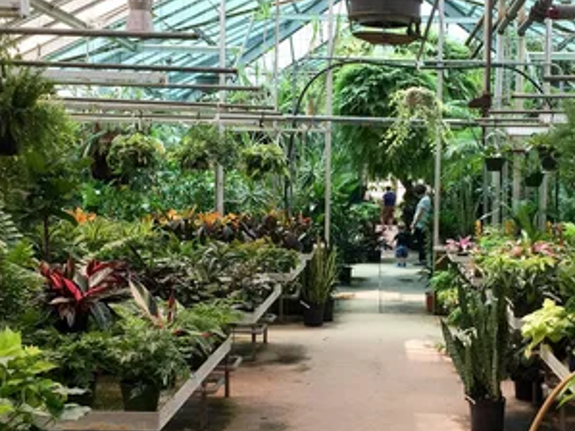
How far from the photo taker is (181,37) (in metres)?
6.49

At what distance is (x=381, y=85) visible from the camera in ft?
44.4

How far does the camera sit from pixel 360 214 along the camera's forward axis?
15.1 meters

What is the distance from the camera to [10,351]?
2481mm

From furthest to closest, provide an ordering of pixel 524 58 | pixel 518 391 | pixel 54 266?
pixel 524 58, pixel 518 391, pixel 54 266

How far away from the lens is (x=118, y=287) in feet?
12.9

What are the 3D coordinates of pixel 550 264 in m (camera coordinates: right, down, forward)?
(1.71, 0.32, 5.81)

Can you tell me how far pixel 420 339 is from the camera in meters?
9.19

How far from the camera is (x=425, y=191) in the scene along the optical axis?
15.1m

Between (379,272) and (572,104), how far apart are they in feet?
33.0

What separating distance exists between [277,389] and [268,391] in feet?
0.32

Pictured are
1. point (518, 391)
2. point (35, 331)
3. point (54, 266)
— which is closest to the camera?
point (35, 331)

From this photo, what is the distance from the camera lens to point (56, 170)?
4.70m

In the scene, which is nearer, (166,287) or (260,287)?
(166,287)

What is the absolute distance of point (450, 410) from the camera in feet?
20.1

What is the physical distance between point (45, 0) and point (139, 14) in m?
2.74

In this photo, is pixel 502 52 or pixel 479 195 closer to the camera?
pixel 502 52

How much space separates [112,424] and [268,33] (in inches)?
552

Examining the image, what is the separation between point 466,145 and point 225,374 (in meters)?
6.88

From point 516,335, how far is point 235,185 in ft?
26.4

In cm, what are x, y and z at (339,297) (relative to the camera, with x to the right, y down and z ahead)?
(73, 115, 1277)

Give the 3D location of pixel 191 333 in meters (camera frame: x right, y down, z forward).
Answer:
(-0.40, 0.50, 3.87)
